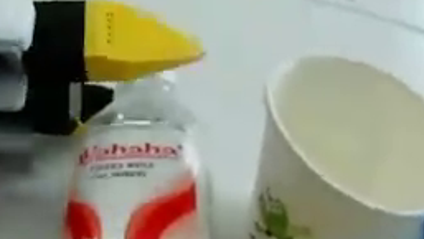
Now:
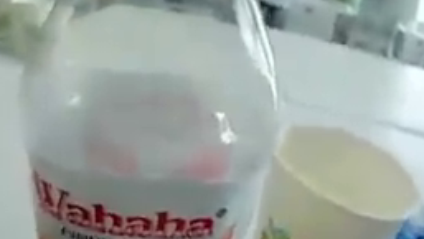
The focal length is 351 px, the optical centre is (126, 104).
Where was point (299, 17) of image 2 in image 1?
out of view
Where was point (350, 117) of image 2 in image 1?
[383, 21]
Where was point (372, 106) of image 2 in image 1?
[406, 8]
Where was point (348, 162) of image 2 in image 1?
[374, 108]
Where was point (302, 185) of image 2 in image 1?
[303, 161]
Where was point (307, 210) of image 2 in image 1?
[309, 191]
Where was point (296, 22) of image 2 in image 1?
out of view
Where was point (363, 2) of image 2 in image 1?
out of view
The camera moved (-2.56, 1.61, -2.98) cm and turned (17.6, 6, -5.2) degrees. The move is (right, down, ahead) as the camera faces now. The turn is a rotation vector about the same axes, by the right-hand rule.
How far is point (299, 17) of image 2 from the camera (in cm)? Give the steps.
Same point in image 1: out of view, so can't triangulate
Depth: about 267.9 cm
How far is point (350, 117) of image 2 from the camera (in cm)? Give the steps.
Same point in image 1: (383, 21)
Lens distortion: too large to triangulate
Depth: about 38.1 cm
